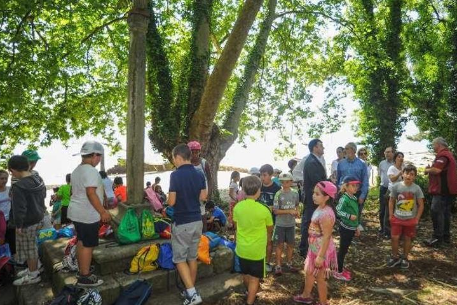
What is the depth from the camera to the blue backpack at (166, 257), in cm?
450.8
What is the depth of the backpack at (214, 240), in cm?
535.5
